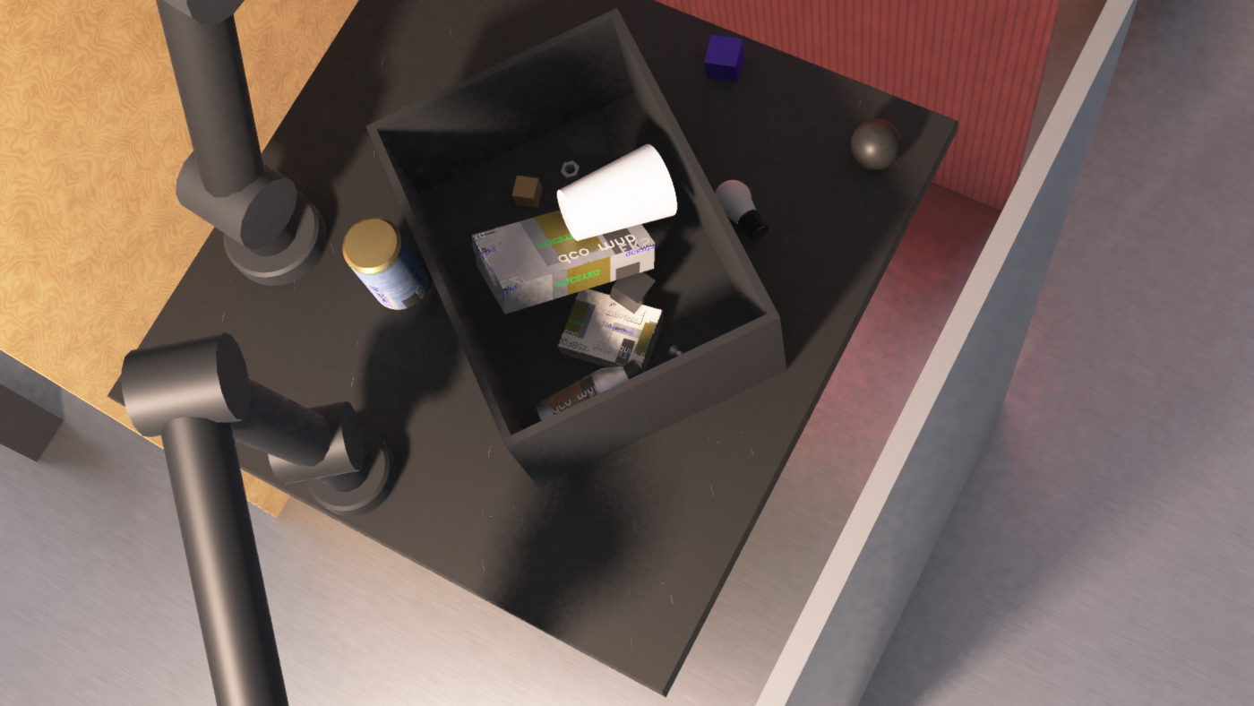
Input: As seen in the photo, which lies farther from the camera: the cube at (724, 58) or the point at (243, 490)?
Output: cube at (724, 58)
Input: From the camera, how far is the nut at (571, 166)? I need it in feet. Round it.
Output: 6
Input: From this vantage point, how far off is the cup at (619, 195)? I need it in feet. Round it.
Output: 5
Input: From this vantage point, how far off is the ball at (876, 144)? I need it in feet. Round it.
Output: 5
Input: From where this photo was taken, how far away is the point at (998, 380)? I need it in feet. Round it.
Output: 7
